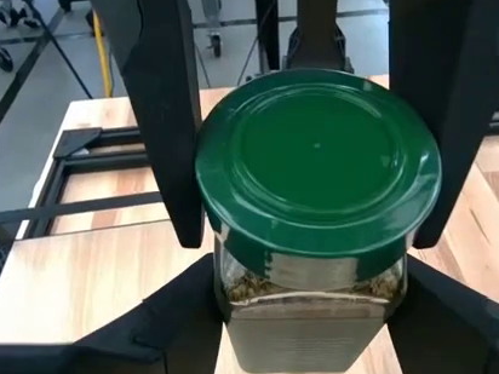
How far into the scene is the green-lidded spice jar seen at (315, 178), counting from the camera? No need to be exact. 7 centimeters
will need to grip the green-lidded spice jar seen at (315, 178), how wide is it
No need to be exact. 4 centimeters
